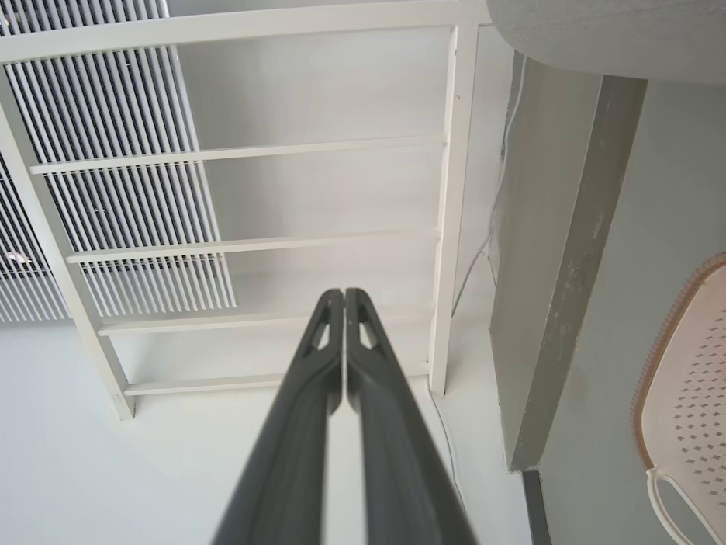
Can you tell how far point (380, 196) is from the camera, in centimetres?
102.5 centimetres
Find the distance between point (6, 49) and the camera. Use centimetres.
57.7 centimetres
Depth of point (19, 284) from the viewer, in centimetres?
98.1 centimetres
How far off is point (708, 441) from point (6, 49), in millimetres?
1162 millimetres
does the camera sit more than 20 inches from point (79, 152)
Yes
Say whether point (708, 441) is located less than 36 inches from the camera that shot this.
Yes
